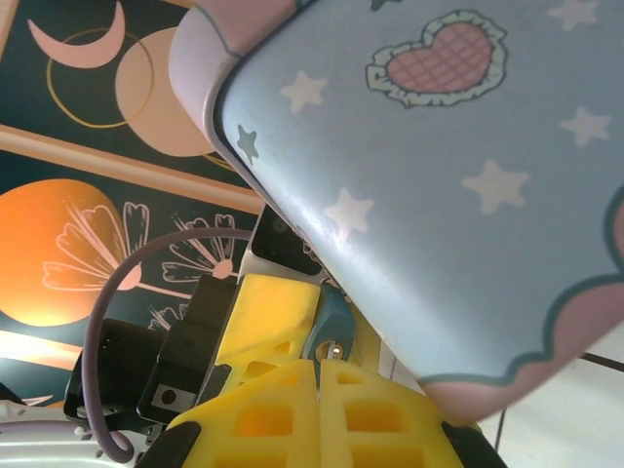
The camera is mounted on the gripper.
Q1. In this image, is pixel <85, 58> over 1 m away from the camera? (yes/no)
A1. no

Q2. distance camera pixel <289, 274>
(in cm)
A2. 20.8 cm

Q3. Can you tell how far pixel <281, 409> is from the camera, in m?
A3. 0.071 m

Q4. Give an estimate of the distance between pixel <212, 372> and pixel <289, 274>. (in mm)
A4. 89 mm

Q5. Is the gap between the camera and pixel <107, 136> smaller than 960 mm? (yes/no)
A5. yes

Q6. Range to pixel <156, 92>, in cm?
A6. 71.3 cm

